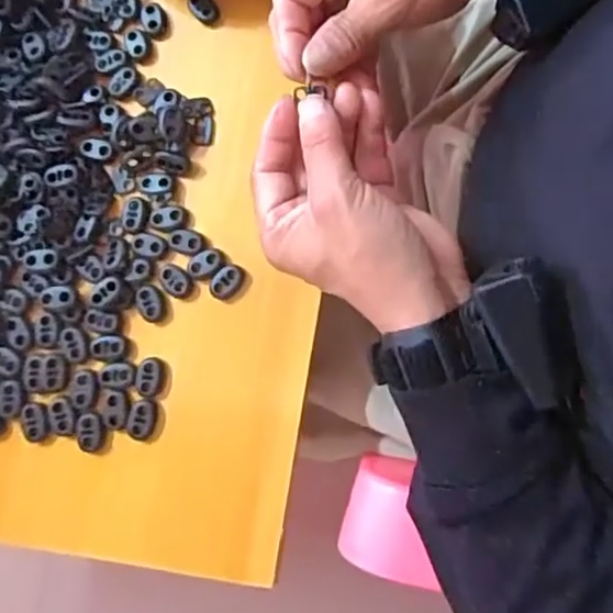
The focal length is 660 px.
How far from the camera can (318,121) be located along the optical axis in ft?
1.070

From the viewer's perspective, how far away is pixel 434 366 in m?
0.305

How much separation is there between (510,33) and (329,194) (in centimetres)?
14.1

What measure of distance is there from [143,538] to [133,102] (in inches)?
9.77

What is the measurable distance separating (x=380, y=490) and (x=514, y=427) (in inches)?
3.96

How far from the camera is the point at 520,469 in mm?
322

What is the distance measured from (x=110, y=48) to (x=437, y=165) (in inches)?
8.50

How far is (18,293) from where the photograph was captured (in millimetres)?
416

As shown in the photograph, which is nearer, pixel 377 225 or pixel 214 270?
pixel 377 225

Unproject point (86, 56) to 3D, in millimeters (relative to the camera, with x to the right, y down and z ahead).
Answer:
(-134, -155, 415)

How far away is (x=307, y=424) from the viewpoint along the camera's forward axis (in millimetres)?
442

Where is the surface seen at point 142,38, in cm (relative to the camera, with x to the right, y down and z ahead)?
(-10.1, -16.6, 40.9)

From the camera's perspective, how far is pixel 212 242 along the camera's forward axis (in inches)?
15.78

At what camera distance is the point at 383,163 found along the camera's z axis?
13.86 inches

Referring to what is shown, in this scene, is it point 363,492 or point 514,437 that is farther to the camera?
point 363,492

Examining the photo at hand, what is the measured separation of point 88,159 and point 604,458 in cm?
32.8

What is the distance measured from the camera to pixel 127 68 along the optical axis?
41.1 centimetres

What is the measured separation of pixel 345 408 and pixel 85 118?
0.238 m

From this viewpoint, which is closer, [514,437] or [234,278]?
[514,437]

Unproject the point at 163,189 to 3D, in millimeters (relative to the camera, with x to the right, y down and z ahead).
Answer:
(-83, -71, 403)

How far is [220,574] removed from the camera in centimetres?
39.2
